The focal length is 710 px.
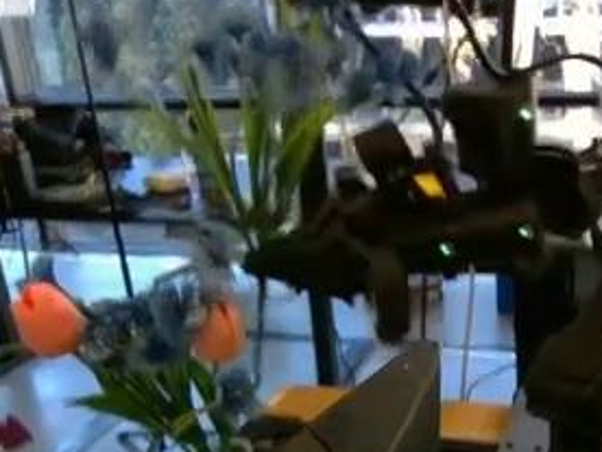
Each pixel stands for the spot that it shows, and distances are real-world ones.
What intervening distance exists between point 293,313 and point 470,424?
2.544 meters

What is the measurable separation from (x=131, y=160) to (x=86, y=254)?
1.671m

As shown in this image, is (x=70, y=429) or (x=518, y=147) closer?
(x=518, y=147)

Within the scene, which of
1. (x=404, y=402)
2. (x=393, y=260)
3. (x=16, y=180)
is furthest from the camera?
(x=16, y=180)

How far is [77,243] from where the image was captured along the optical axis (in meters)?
4.270

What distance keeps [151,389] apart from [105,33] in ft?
12.160

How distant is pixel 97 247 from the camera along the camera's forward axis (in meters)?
4.225

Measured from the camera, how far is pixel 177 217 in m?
2.145

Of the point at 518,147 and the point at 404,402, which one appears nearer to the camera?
the point at 404,402

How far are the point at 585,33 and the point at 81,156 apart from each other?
2154 mm

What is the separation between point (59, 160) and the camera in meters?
2.740

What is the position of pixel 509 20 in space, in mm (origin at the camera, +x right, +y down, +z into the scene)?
(274, -273, 908)

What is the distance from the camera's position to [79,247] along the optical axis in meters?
4.266

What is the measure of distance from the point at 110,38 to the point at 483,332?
8.142 ft

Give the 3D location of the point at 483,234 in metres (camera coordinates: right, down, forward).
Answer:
(0.124, 0.006, 0.470)

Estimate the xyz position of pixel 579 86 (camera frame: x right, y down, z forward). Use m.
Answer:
(1.265, -0.648, 3.077)

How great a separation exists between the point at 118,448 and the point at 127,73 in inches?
82.90

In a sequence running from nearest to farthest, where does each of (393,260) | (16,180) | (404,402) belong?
(404,402) < (393,260) < (16,180)

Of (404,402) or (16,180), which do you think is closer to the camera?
(404,402)

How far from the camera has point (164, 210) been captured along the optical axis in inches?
87.28

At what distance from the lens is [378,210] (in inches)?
19.15

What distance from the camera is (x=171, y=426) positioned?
1.628 feet

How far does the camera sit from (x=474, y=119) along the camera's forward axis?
464mm
